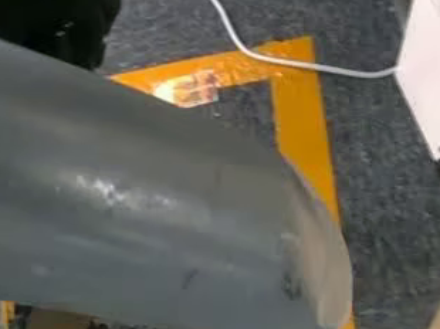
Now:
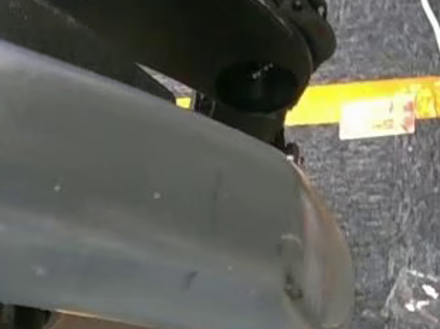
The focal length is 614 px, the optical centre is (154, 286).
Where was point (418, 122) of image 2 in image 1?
[219, 91]
